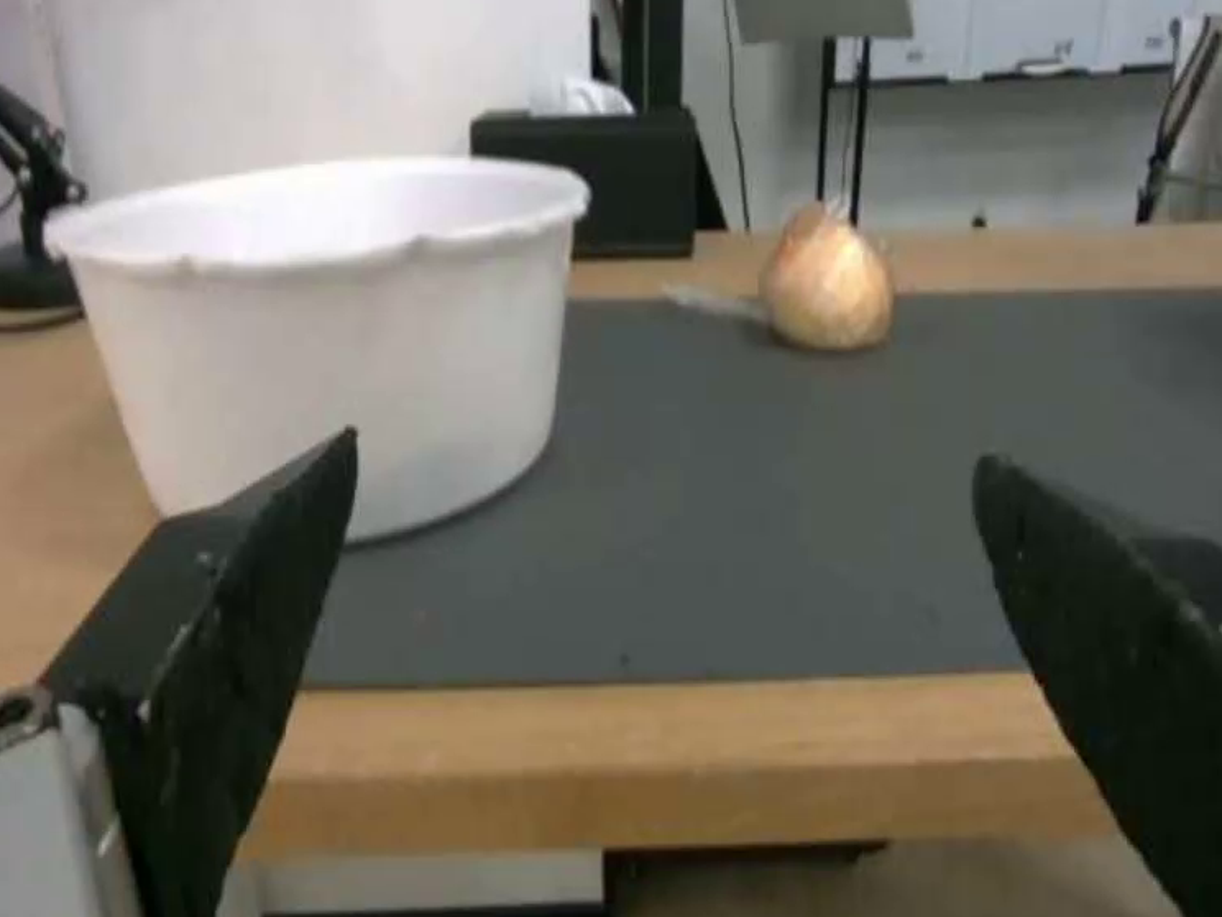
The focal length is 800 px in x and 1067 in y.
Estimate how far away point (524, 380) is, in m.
0.347
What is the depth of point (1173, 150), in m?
2.019
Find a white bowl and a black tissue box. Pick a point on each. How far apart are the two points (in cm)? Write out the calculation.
White bowl: pixel (281, 309), depth ≈ 27.8 cm
Black tissue box: pixel (636, 161), depth ≈ 71.3 cm
Difference in the image plane ≈ 22.2 cm
Depth difference = 71.3 − 27.8 = 43.5 cm
Distance = √(difference in the image plane² + depth difference²) = √(22.2² + 43.5²) = 48.8 cm
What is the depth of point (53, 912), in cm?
6.1
